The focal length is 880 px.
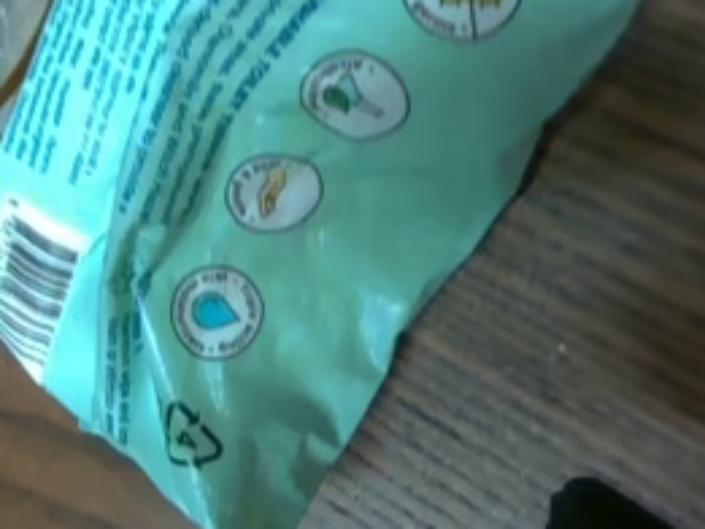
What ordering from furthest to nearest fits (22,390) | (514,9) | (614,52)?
(22,390)
(614,52)
(514,9)

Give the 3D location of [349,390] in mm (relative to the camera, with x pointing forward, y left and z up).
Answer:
(128, 1, -18)

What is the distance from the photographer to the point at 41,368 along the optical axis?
5.24 inches

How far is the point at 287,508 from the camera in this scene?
12.6 centimetres

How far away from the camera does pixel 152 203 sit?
110mm

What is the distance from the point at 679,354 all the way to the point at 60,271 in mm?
86

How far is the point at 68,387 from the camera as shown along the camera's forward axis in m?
0.129

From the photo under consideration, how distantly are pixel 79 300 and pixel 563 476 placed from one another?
0.073 m

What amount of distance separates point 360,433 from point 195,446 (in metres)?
0.033

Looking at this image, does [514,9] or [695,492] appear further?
[695,492]

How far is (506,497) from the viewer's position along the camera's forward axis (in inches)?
5.27

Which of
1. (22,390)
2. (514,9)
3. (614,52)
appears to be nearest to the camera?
(514,9)

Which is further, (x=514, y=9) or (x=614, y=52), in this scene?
(x=614, y=52)

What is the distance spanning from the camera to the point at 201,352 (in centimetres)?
11.7

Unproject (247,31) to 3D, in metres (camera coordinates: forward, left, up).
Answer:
(0.102, 0.013, 0.028)

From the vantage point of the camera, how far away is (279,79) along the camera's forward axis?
105 millimetres

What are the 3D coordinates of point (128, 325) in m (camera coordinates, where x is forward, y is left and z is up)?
(0.117, 0.031, -0.008)

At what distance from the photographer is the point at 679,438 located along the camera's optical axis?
125mm

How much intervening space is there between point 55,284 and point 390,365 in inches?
2.05

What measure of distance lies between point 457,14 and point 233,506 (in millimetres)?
69

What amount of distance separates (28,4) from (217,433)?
0.240 feet

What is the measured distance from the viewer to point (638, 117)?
122 mm
